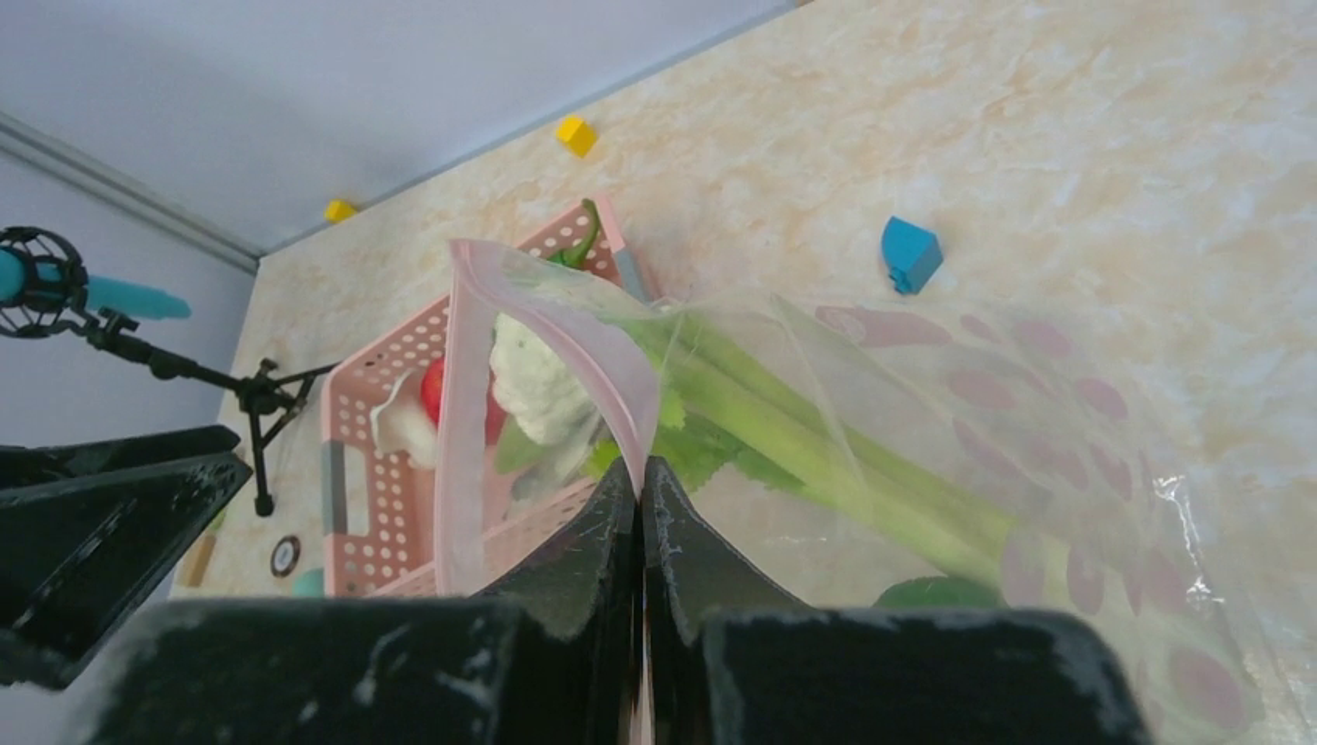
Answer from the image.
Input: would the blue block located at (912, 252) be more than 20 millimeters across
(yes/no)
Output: yes
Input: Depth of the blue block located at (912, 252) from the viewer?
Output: The z-distance from the camera to the blue block located at (912, 252) is 40.2 centimeters.
